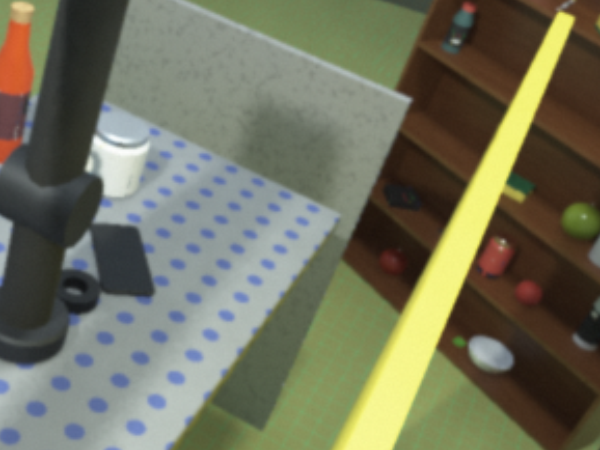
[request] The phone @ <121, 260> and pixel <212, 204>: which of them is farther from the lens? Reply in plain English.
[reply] Pixel <212, 204> is deeper.
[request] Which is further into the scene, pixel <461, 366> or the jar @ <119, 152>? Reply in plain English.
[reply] It's pixel <461, 366>.
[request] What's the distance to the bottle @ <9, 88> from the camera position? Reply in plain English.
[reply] Its depth is about 4.0 feet.
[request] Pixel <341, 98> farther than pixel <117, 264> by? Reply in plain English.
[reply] Pixel <341, 98> is farther by 1.3 feet.
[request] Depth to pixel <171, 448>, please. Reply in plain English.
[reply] Approximately 3.2 feet.
